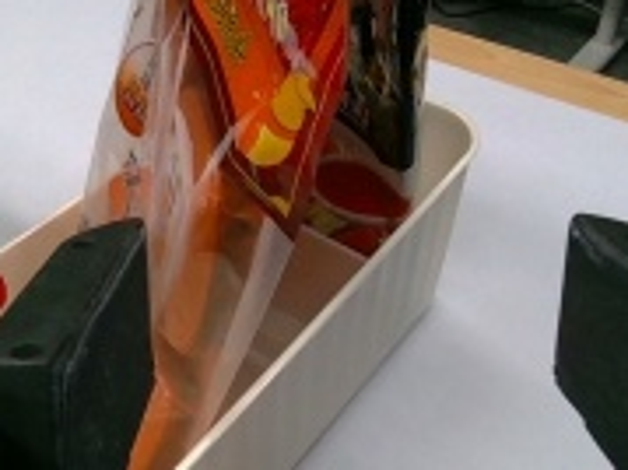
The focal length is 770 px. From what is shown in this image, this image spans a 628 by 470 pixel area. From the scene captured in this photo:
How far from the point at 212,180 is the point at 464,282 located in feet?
0.683

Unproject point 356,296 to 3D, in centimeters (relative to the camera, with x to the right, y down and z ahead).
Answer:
(1.3, 1.9, 24.4)

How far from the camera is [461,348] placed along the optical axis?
33.5 cm

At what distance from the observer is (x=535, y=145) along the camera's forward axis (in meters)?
0.443

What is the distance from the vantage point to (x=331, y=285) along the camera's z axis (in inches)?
12.08

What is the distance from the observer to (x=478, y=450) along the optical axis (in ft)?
0.981

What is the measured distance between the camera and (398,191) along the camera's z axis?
0.265 meters

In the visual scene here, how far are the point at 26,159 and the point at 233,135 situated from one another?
29.7 cm

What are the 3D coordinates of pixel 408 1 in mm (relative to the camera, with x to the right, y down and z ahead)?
(28, -68, 223)

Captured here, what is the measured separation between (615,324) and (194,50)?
0.156 m

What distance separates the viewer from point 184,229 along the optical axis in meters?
0.195

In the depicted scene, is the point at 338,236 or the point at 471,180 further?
the point at 471,180

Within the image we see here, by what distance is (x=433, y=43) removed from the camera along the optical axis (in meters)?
0.544

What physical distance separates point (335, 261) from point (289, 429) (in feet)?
0.240

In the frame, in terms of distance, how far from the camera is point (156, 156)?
24.3cm

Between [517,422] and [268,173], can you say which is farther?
[517,422]

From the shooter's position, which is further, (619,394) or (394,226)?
(394,226)

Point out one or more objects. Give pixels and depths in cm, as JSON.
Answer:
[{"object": "bin", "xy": [324, 359], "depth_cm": 24.8}]
